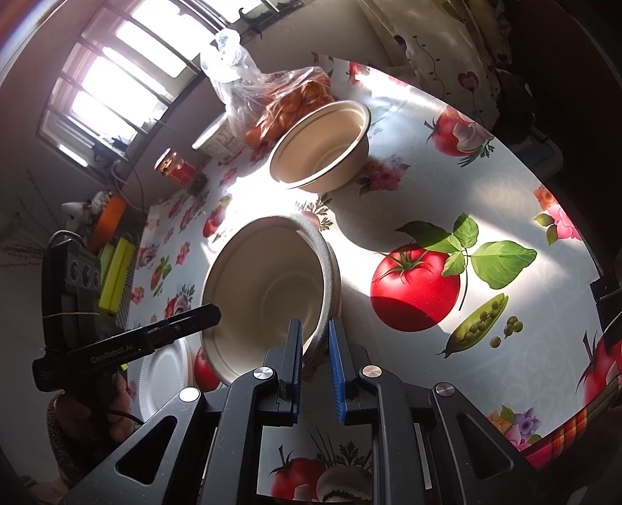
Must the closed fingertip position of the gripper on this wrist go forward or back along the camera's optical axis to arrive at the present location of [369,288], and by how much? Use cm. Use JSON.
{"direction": "forward", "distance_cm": 5.4}

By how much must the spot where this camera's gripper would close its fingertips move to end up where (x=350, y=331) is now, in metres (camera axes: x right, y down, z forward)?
(0.030, 0.015, 0.047)

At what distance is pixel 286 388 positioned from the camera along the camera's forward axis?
0.240 feet

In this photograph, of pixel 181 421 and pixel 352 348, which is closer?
pixel 181 421

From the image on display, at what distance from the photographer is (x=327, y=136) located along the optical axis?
0.27m

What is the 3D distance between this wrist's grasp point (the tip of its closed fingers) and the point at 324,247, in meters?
0.05

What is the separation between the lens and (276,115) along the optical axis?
1.178 feet

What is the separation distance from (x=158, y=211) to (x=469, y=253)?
2.769ft

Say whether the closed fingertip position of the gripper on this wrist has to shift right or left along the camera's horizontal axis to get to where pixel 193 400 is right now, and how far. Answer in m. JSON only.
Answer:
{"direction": "left", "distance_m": 0.038}

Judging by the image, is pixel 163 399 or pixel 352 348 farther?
pixel 163 399

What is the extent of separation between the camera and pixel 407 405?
0.06 m

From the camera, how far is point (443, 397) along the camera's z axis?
61 millimetres

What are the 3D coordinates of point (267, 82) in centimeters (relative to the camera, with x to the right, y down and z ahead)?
(-8.0, -33.7, 34.6)

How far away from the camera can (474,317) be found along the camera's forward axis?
12.7cm

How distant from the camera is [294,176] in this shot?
270mm

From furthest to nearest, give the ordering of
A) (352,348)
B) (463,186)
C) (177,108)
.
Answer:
(177,108) > (463,186) > (352,348)

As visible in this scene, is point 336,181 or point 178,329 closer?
point 178,329

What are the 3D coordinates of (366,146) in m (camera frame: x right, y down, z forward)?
(0.055, -0.115, 0.209)

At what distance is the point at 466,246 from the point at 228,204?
1.223ft

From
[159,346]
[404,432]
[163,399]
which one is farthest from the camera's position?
[163,399]

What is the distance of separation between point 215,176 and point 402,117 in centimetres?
44.1

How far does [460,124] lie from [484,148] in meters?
0.04

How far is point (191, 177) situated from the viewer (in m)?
0.51

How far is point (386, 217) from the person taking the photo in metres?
0.20

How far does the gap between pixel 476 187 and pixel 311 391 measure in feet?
0.71

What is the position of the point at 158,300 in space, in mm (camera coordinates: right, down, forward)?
(-323, 77, 433)

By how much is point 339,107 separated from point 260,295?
0.736 feet
